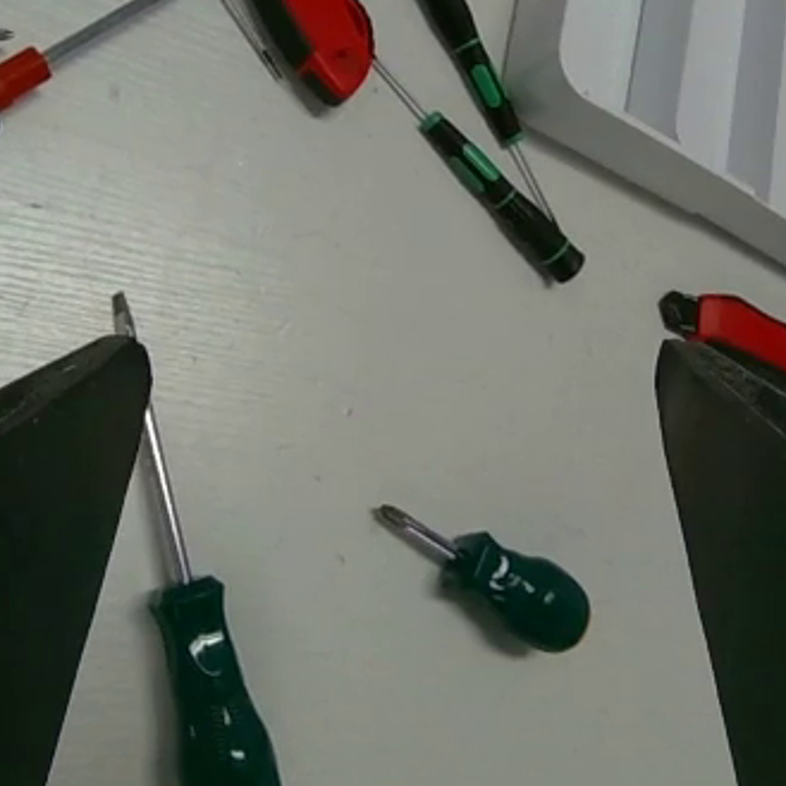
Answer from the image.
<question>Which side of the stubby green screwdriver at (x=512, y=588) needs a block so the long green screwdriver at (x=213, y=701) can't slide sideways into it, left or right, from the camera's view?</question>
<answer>Left</answer>
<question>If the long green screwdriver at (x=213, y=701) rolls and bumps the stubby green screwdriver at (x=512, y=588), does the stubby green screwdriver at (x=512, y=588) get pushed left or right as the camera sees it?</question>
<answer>Right</answer>
